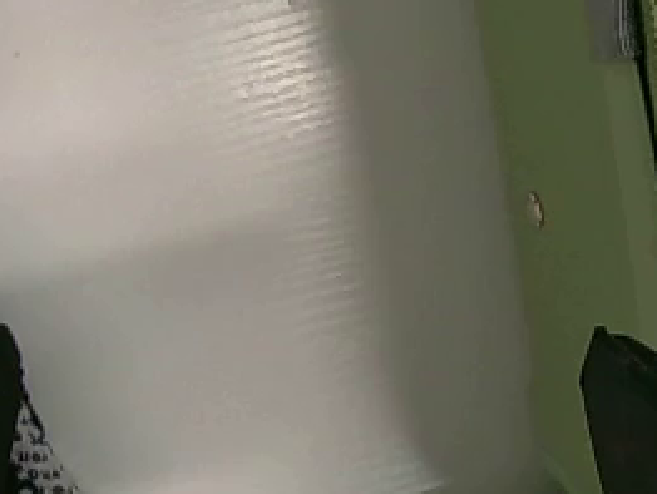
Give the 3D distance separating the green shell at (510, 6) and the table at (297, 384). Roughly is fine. 12 centimeters.
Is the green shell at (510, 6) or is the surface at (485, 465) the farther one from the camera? The surface at (485, 465).
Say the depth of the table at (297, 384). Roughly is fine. 28 centimeters.
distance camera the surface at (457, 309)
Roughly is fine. 29 centimeters.
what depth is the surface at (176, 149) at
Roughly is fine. 26 centimeters.
